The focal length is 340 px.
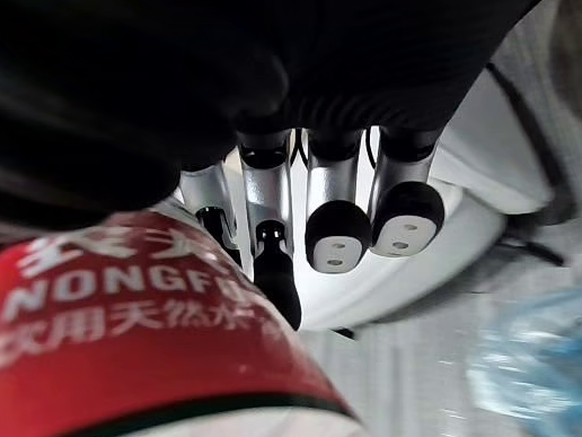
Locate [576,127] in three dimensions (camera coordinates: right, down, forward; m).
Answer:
(0.529, -0.169, 0.619)

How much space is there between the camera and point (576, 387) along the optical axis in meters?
0.31

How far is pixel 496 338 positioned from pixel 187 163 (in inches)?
15.27

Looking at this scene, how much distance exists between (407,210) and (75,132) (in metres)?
0.09

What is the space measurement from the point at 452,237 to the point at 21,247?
536mm

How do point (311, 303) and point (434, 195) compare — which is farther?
point (311, 303)

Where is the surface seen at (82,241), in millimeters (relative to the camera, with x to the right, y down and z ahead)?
(-47, 5, 79)

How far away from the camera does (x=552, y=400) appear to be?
0.31m

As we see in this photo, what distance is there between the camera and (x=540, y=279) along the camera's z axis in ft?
1.96

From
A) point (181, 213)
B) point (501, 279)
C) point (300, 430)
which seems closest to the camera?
point (300, 430)

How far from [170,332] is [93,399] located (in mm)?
15

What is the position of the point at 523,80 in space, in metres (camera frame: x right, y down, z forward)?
(0.513, -0.302, 0.753)

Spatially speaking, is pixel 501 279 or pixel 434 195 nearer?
pixel 434 195

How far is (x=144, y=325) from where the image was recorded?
63 mm

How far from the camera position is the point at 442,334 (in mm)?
760

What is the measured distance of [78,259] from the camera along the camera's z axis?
76mm

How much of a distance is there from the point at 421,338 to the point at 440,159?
554mm

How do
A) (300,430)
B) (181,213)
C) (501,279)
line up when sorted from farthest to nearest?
(501,279) > (181,213) > (300,430)

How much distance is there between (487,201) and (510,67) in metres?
0.50

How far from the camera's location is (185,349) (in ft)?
0.20

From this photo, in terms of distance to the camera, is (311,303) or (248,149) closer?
(248,149)

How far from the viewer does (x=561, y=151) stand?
0.63 metres

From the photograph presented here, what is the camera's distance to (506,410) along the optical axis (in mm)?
312
